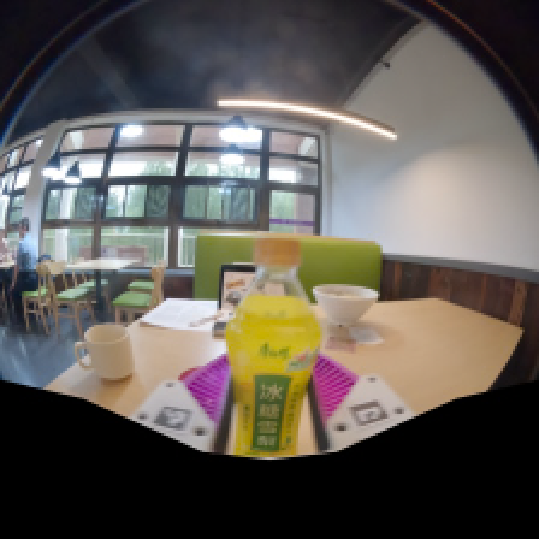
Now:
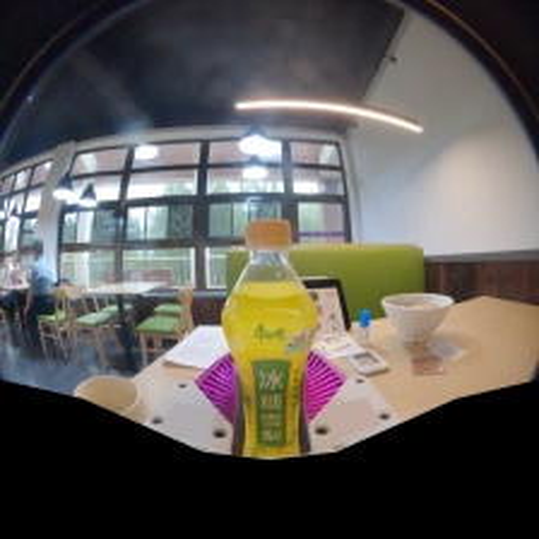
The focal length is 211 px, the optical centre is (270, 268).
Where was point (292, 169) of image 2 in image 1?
[269, 157]
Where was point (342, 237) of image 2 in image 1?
[311, 226]
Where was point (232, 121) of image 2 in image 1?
[217, 108]
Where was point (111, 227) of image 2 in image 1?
[92, 203]
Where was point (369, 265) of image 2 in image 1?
[323, 258]
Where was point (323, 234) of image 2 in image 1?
[293, 222]
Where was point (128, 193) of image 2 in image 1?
[110, 171]
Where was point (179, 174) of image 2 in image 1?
[160, 154]
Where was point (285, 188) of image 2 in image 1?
[260, 175]
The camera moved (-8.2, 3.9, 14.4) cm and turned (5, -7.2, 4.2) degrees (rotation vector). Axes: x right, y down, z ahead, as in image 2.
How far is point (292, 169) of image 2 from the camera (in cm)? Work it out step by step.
Match in image 1: (269, 157)
Lens distortion: too large to triangulate
Depth by eye ≈ 311.4 cm
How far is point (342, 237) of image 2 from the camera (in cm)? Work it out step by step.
Match in image 1: (311, 226)
Lens distortion: small
Corrected for the turn = (311, 226) rotated by (-5, 7.2, -4.2) degrees = (336, 240)
Shift in x = 336 - 342 = -6 px, too small to triangulate
Depth by eye ≈ 326.6 cm
